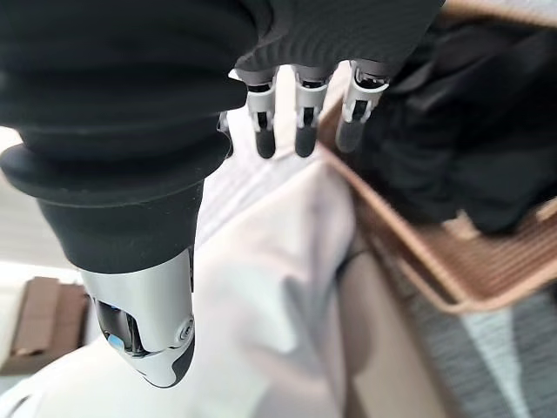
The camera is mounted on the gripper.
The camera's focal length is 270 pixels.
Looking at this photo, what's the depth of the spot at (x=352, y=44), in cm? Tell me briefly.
Approximately 8.7 centimeters.
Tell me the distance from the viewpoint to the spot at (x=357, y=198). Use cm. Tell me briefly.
Close to 49.0 centimeters.
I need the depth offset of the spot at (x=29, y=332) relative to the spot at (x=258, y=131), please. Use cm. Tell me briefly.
139.5 centimeters behind.
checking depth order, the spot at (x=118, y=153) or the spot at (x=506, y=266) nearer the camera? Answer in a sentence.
That's the spot at (x=118, y=153).
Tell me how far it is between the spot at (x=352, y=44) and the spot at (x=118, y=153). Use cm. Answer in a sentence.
My estimate is 7.8 centimeters.
